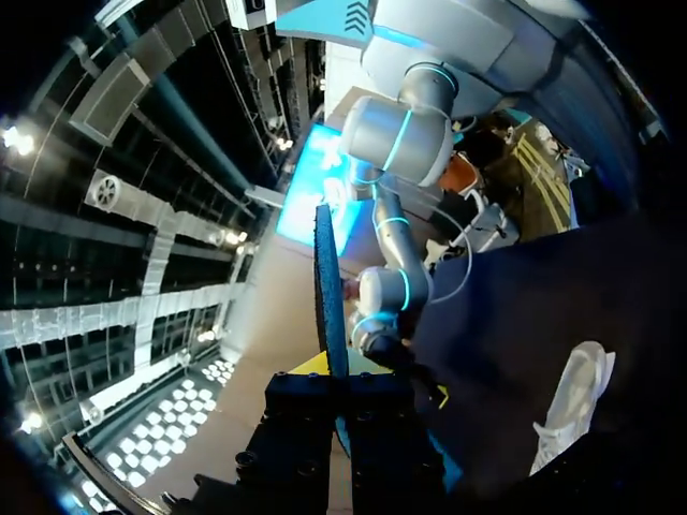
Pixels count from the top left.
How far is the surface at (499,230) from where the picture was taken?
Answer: 1.33 m.
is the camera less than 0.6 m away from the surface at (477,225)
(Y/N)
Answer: N.
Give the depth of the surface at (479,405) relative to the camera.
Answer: 0.42 m.
